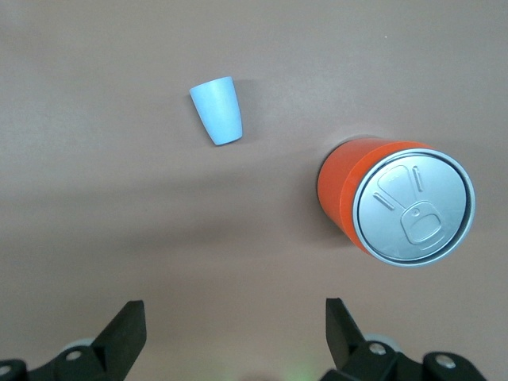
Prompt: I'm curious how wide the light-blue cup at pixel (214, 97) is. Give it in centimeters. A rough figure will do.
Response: 7 cm

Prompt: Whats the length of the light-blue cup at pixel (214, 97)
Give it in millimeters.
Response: 108 mm

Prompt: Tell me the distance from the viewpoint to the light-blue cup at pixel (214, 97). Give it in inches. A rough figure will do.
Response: 20 in

